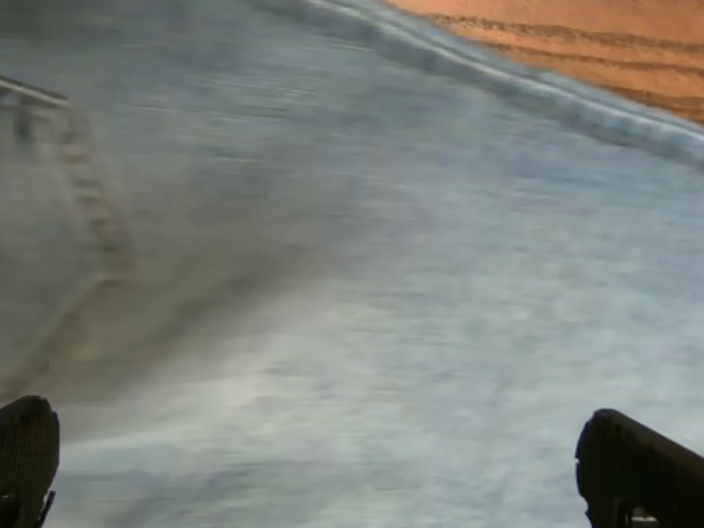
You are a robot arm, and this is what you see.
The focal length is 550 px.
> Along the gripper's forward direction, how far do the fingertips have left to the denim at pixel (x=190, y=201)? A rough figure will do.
Roughly 4 in.
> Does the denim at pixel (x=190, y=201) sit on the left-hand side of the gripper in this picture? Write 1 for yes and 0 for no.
1
